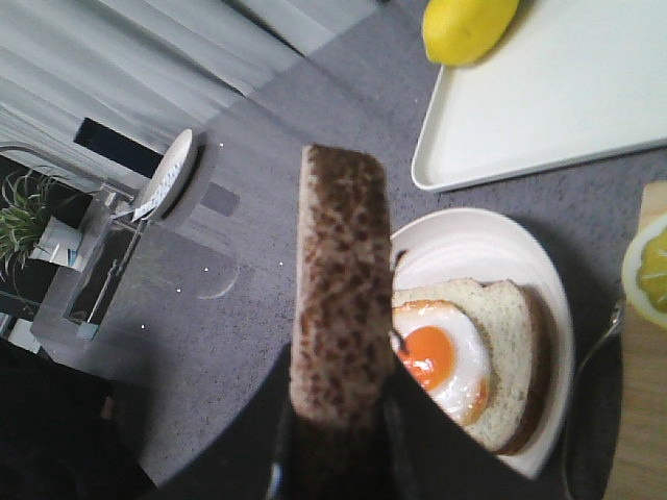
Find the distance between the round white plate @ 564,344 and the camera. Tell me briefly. Relative to the camera, the round white plate @ 564,344 sits at a depth of 23.8 centimetres.
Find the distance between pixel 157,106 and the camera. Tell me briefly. Relative to the camera, pixel 157,106 sits at a depth of 114.2 centimetres.
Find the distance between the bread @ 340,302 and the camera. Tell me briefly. Relative to the camera, the bread @ 340,302 sits at a depth of 8.6 centimetres.
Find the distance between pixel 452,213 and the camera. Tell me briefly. Relative to the camera, pixel 452,213 sits at a depth of 33.1 centimetres.
